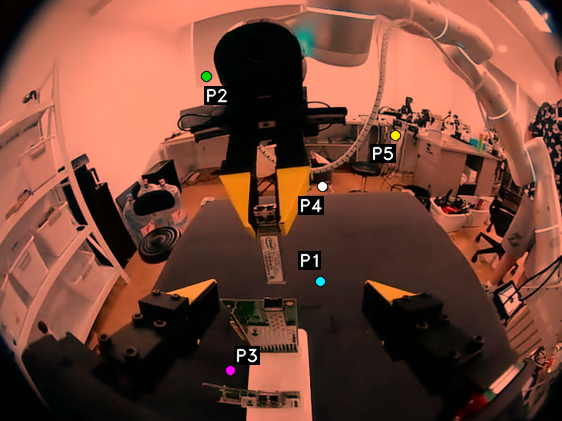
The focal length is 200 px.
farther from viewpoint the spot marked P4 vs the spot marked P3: The spot marked P4.
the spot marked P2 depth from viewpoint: 237.2 centimetres.
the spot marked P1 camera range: 33.5 centimetres.
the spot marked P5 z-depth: 211.3 centimetres.
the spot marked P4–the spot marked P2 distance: 236.8 centimetres.
